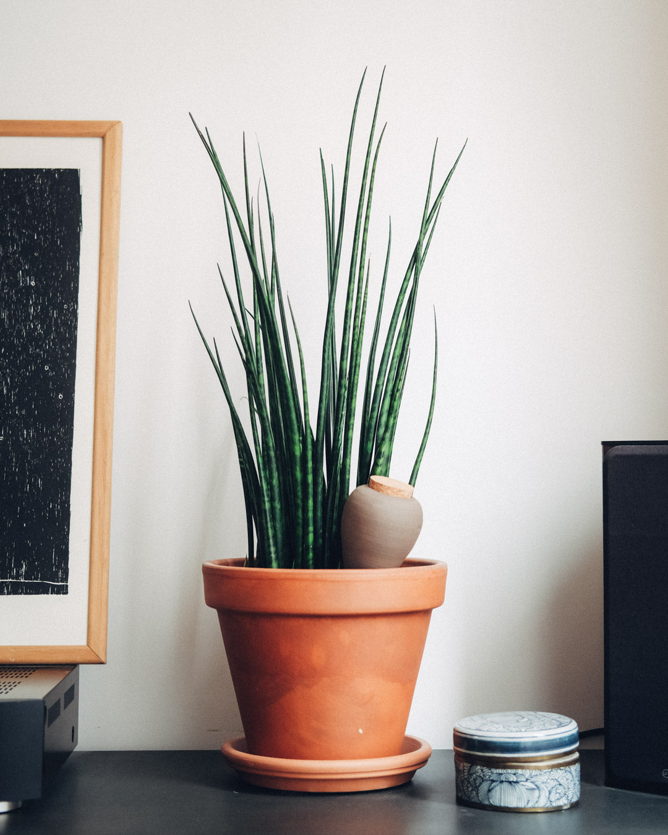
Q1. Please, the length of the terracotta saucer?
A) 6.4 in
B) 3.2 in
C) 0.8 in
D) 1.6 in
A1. A)

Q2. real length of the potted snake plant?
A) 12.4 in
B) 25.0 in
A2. B)

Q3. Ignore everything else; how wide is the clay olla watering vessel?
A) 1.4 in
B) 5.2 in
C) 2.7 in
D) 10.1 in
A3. C)

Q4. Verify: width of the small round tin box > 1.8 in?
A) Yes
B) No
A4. A)

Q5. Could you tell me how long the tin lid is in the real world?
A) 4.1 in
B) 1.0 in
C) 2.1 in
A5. A)

